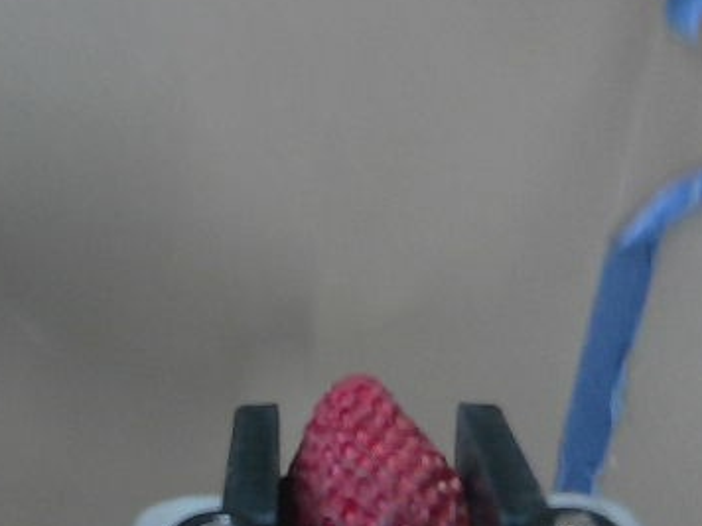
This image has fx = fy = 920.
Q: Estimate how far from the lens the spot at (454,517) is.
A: 13.2 cm
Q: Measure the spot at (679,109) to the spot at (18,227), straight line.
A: 12.2 cm
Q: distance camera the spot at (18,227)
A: 16.7 cm
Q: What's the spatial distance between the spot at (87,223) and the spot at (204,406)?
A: 4.2 cm
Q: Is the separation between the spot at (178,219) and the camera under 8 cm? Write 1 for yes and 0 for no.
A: 0
